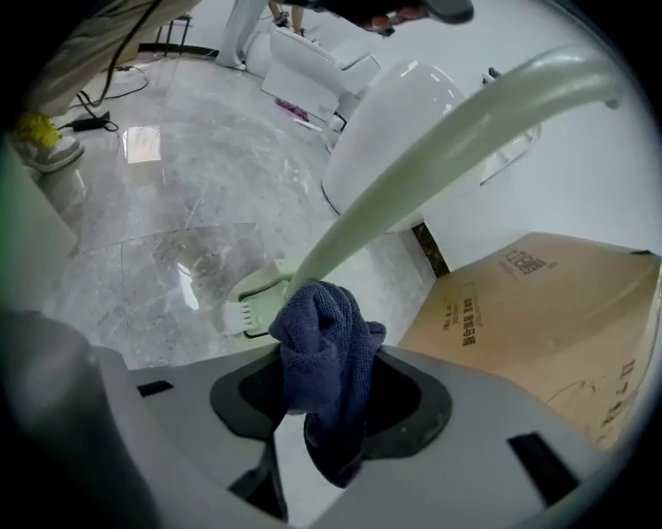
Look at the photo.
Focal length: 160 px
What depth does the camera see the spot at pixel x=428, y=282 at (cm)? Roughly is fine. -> 76 centimeters
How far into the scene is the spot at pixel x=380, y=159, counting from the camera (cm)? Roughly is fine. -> 31 centimeters
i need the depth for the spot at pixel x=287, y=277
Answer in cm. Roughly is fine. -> 17 centimeters
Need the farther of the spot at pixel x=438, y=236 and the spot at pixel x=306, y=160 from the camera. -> the spot at pixel x=438, y=236
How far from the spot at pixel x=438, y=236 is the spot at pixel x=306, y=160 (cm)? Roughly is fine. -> 84 centimeters
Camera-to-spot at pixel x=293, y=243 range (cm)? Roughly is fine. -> 32 centimeters
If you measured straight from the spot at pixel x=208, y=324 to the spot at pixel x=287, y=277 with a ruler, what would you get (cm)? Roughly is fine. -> 13 centimeters
